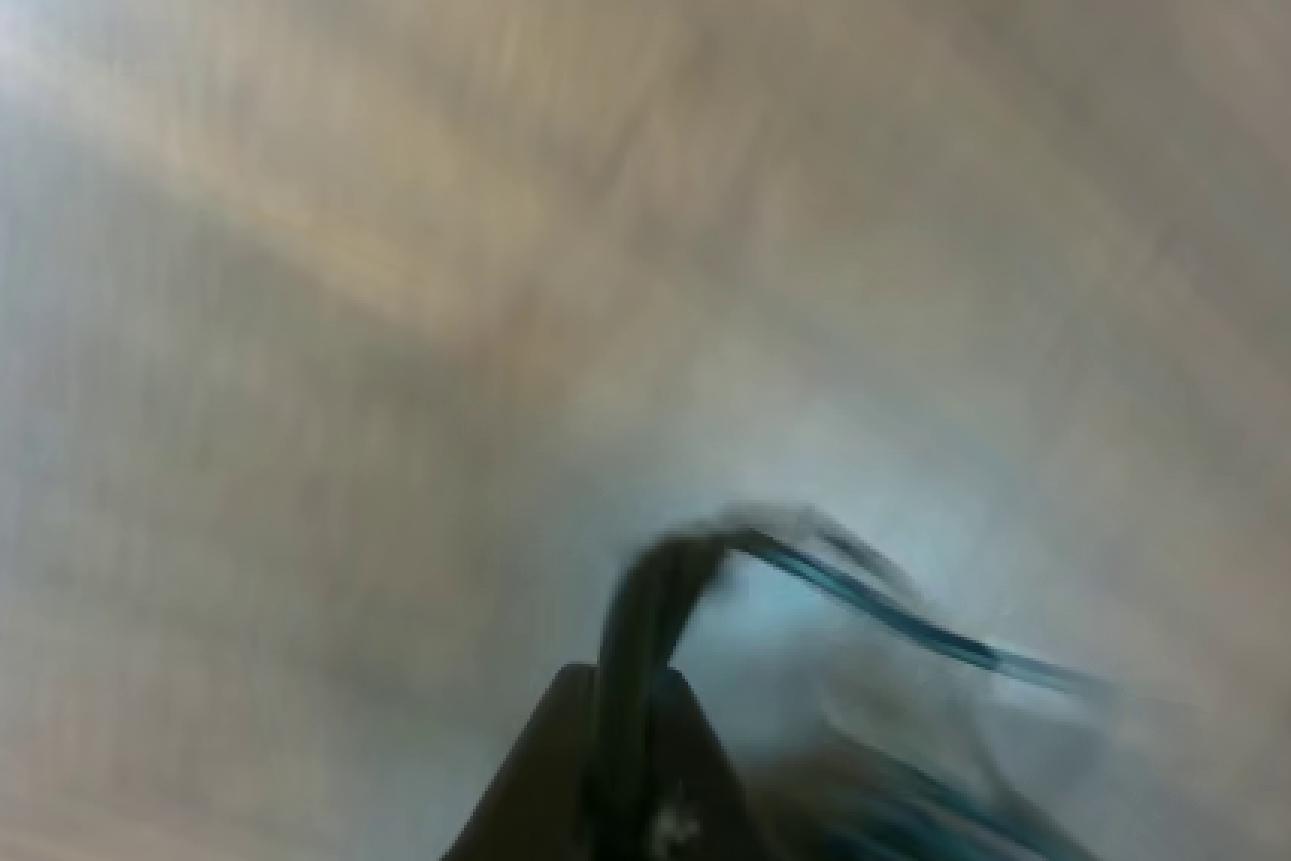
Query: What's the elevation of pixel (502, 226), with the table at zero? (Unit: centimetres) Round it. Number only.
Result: 0
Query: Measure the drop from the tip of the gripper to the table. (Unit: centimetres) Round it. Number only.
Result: 14
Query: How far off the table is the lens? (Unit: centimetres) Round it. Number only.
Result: 22
